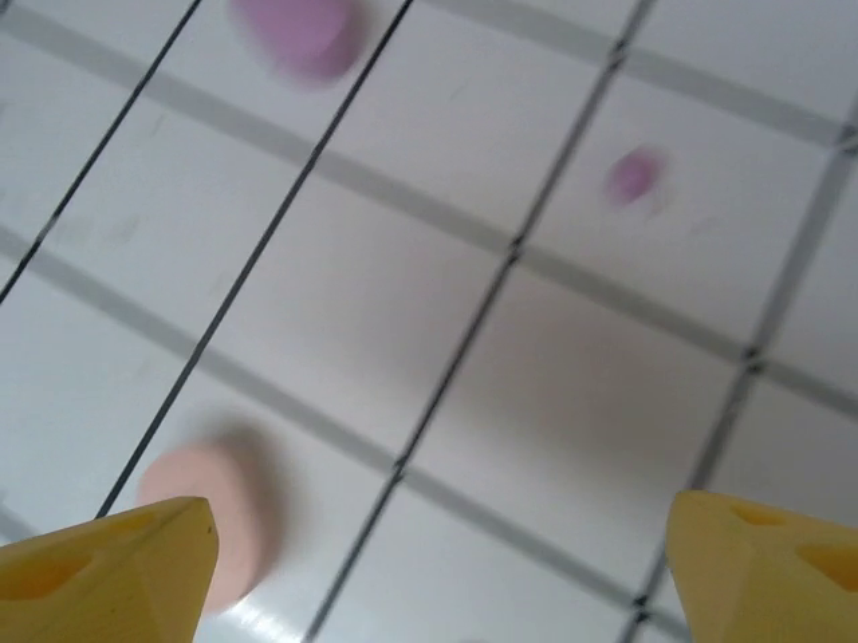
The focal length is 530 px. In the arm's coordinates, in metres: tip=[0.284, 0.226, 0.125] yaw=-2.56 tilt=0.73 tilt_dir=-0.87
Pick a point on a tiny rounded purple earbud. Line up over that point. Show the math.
Tiny rounded purple earbud: pixel (634, 176)
Going straight down, the gripper lands at: (470, 492)
Gap right in the picture ≈ 0.070 m
Gap up in the picture ≈ 0.117 m
Picture right, in the arm's axes = (cos(yaw), sin(yaw)) = (cos(-2.56), sin(-2.56)) = (-0.836, -0.549)
Picture up, in the arm's axes = (-sin(yaw), cos(yaw)) = (0.549, -0.836)
Move = gap right × picture right + gap up × picture up = 0.070 × (-0.836, -0.549) + 0.117 × (0.549, -0.836) = (0.006, -0.136) m
New position = tip + move = (0.284, 0.226) + (0.006, -0.136) = (0.290, 0.090) m
Distance to move = √(0.006² + (-0.136)²) = 0.136 m
Already lined up (within 0.02 m)? 0.136 ≥ 0.02, so no
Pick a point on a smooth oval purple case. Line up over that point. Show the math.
Smooth oval purple case: pixel (298, 31)
Going straight down, the gripper lands at: (470, 492)
Gap right in the picture ≈ -0.064 m
Gap up in the picture ≈ 0.188 m
Picture right, in the arm's axes = (cos(yaw), sin(yaw)) = (cos(-2.56), sin(-2.56)) = (-0.836, -0.549)
Picture up, in the arm's axes = (-sin(yaw), cos(yaw)) = (0.549, -0.836)
Move = gap right × picture right + gap up × picture up = -0.064 × (-0.836, -0.549) + 0.188 × (0.549, -0.836) = (0.157, -0.122) m
New position = tip + move = (0.284, 0.226) + (0.157, -0.122) = (0.441, 0.104) m
Distance to move = √(0.157² + (-0.122)²) = 0.199 m
Already lined up (within 0.02 m)? 0.199 ≥ 0.02, so no
